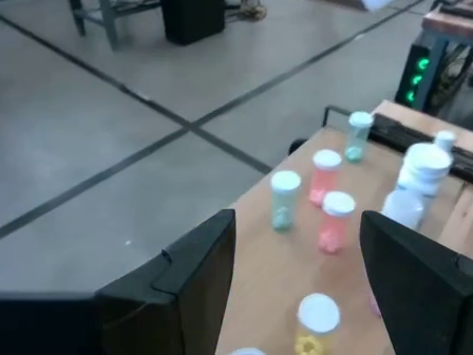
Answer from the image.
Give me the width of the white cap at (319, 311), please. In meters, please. My estimate is 0.027 meters.
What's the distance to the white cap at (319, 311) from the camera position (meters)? I'd say 0.223 meters.
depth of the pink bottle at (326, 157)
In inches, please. Around 13.8 inches.
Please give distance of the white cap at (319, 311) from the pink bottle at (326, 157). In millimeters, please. About 166 millimeters, straight-line.
